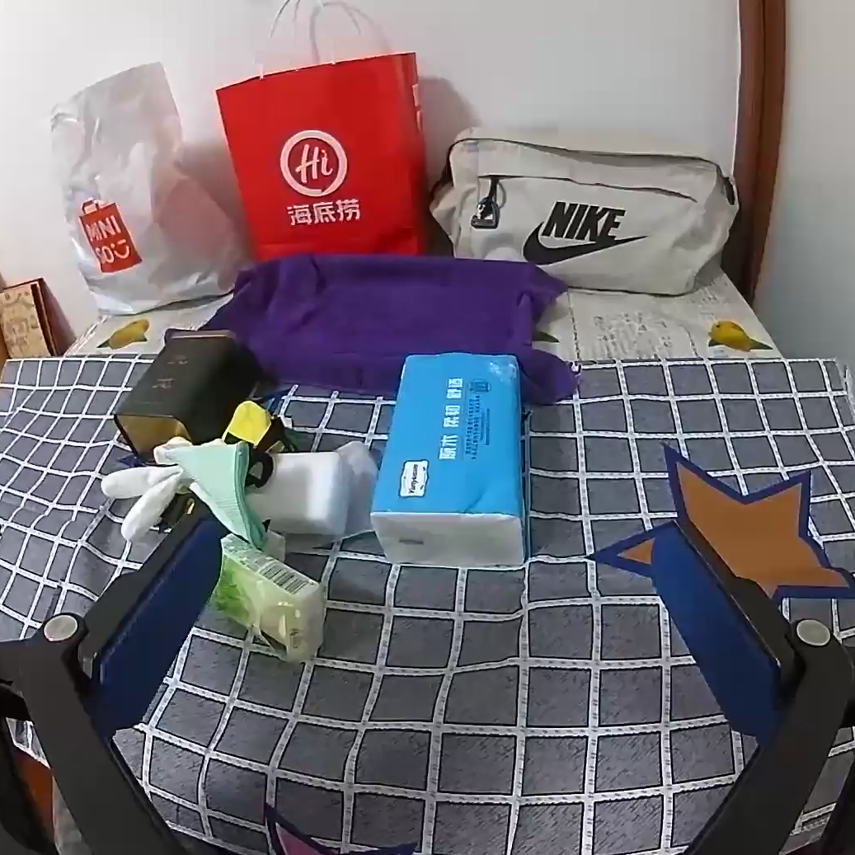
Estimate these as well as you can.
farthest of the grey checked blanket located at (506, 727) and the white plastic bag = the white plastic bag
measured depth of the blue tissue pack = 11.1 inches
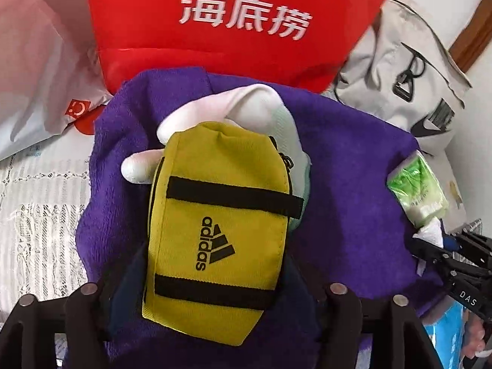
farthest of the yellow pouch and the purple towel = the purple towel
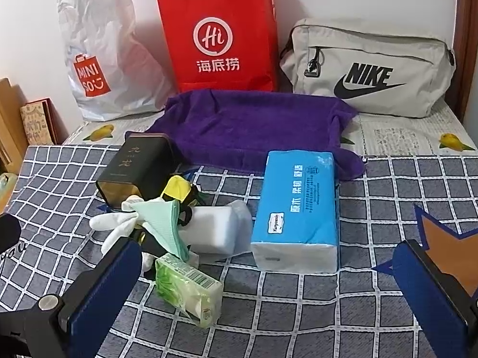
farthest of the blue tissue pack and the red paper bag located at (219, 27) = the red paper bag
